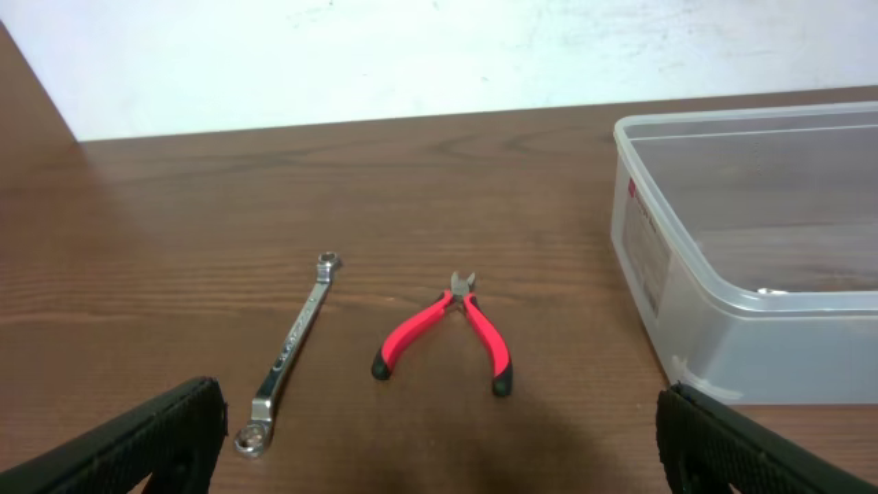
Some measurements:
In this image, the wrench at 254,437 sits on the gripper's left.
In this image, the red pliers at 456,295 sits on the gripper's right.
In the camera picture, the jaws need to travel toward the wrench at 254,437 by going down.
The approach-axis offset between the TCP and the red pliers at 456,295 is 8.2 inches.
Depth-wise, along the approach, the wrench at 254,437 lies in front of the fingers by 4.3 inches.
